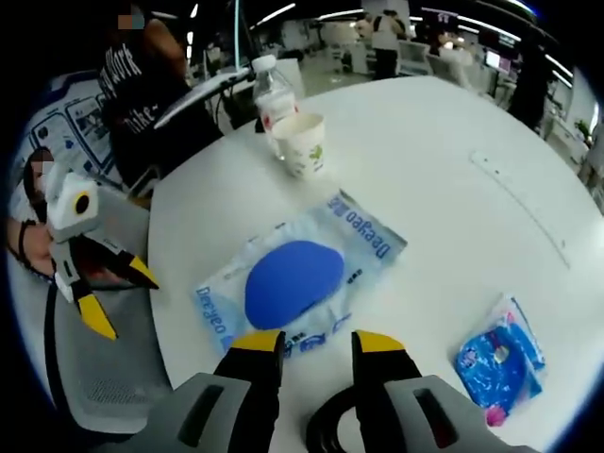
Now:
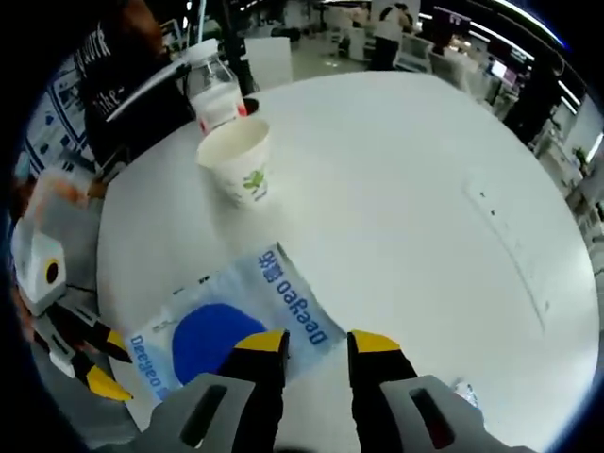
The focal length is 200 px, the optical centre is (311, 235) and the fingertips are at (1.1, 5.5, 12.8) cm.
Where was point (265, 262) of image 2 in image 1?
[333, 205]
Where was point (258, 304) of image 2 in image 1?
[331, 235]
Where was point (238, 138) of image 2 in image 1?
[301, 122]
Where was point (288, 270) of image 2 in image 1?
[353, 206]
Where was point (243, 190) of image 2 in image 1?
[308, 160]
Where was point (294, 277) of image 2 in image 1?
[359, 210]
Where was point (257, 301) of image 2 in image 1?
[330, 233]
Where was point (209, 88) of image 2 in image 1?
[271, 91]
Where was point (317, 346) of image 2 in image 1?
[382, 259]
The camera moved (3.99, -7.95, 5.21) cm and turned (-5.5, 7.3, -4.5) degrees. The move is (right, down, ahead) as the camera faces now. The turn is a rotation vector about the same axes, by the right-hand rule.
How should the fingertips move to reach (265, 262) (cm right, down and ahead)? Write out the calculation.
Same point in image 1: (333, 205)
Lens distortion: small
With the camera's turn undone = (333, 205) rotated by (5.5, -7.3, 4.5) degrees = (311, 186)
Disparity in y = 186 - 262 = -76 px
Pixels from centre = 186 - 235 = -49 px
Depth = (focal length * move down - pixels from centre * move ahead) / disparity = (200 * (-7.95) - (-49) * 5.21) / (-76) = (-1590 - (-255.29)) / (-76) = -1334.71 / (-76) = 17.6 cm
Right of the camera ~ -4.2 cm
Down from the camera ~ 2.4 cm
Offset = (right, down, depth) - fingertips = (-4.2, 2.4, 17.6) - (1.1, 5.5, 12.8) = (-5.3, -3.1, 4.8) cm
Between the fingers? no
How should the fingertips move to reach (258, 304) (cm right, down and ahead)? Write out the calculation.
Same point in image 1: (331, 235)
Lens distortion: small
With the camera's turn undone = (331, 235) rotated by (5.5, -7.3, 4.5) degrees = (306, 216)
Disparity in y = 216 - 304 = -88 px
Pixels from centre = 216 - 235 = -19 px
Depth = (focal length * move down - pixels from centre * move ahead) / disparity = (200 * (-7.95) - (-19) * 5.21) / (-88) = (-1590 - (-98.99)) / (-88) = -1491.01 / (-88) = 16.9 cm
Right of the camera ~ -4.9 cm
Down from the camera ~ 6.2 cm
Offset = (right, down, depth) - fingertips = (-4.9, 6.2, 16.9) - (1.1, 5.5, 12.8) = (-6.0, 0.7, 4.1) cm
Between the fingers? no
